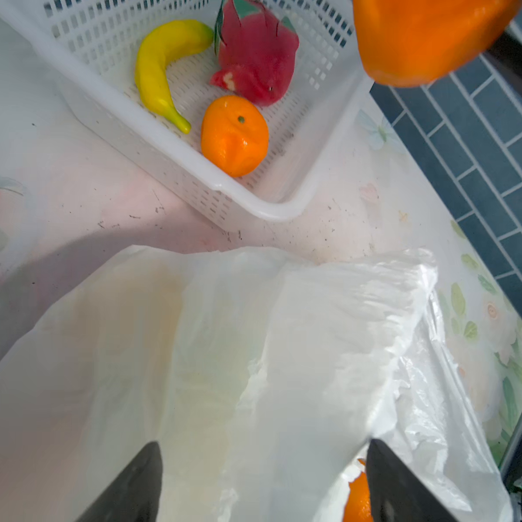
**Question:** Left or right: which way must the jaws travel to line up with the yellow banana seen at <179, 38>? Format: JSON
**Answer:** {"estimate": "left"}

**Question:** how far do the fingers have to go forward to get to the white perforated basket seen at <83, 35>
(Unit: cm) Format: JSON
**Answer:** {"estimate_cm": 26.4}

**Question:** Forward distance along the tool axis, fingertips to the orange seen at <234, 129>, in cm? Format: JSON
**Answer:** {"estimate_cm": 25.2}

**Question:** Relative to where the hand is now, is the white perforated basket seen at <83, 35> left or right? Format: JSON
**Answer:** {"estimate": "left"}

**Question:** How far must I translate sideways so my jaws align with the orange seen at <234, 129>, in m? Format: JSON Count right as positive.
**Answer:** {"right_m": -0.029}

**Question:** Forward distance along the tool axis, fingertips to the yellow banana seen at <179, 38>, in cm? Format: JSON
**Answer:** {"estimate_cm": 33.3}

